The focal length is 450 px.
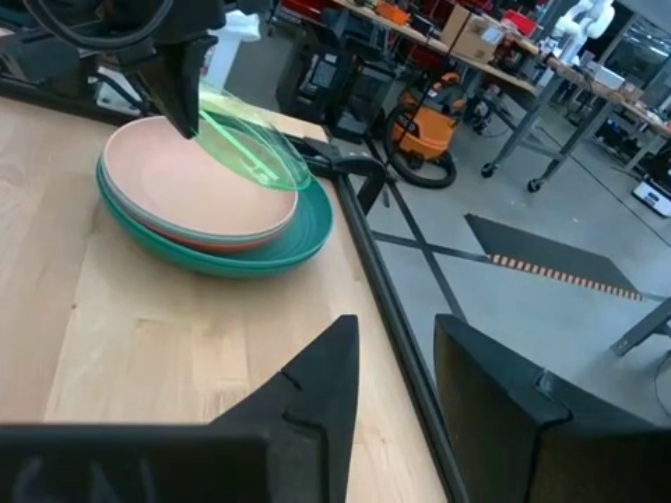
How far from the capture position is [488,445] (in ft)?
0.239

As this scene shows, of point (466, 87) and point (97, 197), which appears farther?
point (466, 87)

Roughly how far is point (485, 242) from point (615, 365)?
38.25 inches

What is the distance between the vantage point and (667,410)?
2201mm

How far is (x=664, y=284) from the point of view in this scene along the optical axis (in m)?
3.513

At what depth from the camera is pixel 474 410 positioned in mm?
79

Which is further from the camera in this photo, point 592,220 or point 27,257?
point 592,220

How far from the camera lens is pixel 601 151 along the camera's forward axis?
240.04 inches

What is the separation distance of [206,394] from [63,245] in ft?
0.630

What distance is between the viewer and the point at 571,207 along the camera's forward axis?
13.126ft

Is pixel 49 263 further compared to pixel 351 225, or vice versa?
pixel 351 225

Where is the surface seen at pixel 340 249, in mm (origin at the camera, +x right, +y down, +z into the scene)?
(7, -3, 581)

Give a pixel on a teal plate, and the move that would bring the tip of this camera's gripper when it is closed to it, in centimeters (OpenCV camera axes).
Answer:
(278, 245), offset (-7.4, -2.6, 37.2)

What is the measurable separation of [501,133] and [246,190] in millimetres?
4563

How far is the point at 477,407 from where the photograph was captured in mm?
77

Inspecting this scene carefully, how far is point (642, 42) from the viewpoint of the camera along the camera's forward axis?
490.8 centimetres

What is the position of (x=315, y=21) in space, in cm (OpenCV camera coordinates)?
(-13.7, -156.8, 308.7)

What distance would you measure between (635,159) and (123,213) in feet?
21.836
